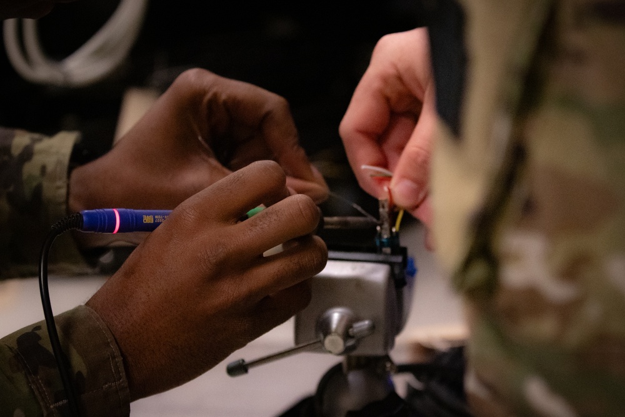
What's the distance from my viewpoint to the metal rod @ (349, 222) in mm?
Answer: Its depth is about 502 mm.
